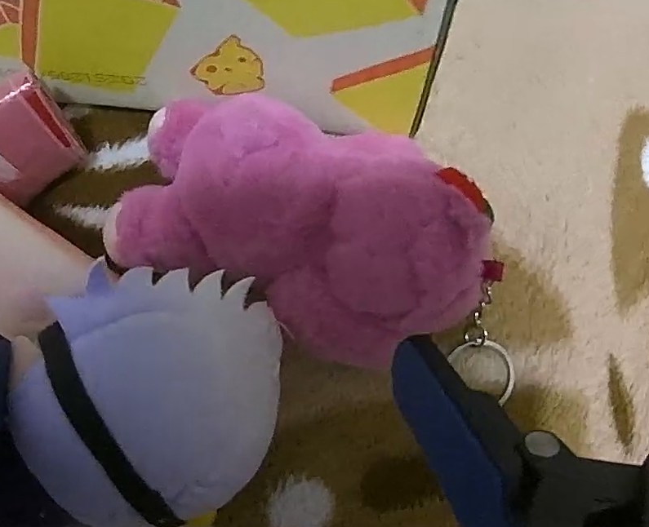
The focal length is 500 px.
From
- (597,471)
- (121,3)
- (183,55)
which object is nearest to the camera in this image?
(597,471)

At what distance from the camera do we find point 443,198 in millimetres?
124

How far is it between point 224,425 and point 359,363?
0.05 metres

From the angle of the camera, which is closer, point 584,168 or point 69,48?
point 69,48

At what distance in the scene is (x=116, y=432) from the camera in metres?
0.09

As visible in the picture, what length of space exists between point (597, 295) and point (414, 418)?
10.0 centimetres

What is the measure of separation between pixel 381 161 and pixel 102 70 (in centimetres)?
10.1

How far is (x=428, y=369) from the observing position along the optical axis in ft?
0.34

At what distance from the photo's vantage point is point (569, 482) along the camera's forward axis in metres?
0.07

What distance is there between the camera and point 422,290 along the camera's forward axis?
0.13 meters

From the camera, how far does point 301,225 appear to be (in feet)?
0.43

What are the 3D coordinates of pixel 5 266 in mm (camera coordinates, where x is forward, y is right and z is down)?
(111, -81, 3)

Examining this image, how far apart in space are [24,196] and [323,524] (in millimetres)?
155

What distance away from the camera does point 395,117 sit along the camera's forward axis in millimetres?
164

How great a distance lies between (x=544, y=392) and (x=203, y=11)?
159 millimetres

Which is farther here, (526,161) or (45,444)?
(526,161)

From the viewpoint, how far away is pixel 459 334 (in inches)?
6.33

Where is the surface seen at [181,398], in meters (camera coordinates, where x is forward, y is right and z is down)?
(0.098, -0.028, 0.028)

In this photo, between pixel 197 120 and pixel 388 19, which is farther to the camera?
pixel 197 120

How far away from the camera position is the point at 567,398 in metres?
0.15

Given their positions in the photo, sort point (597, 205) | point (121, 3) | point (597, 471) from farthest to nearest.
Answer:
point (597, 205) > point (121, 3) > point (597, 471)

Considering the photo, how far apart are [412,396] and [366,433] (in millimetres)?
46

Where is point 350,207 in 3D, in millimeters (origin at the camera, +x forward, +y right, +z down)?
(131, 7, -14)
